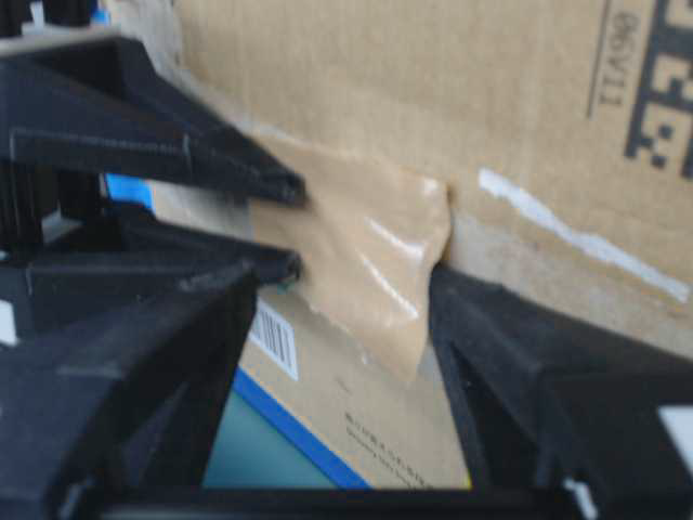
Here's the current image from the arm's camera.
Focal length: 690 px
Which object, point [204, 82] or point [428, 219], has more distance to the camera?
point [204, 82]
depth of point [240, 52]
17.0cm
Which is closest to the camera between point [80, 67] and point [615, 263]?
point [615, 263]
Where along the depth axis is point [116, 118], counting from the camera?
15.3cm
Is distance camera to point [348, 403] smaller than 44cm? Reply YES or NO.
YES
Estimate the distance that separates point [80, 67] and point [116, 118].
3.2cm
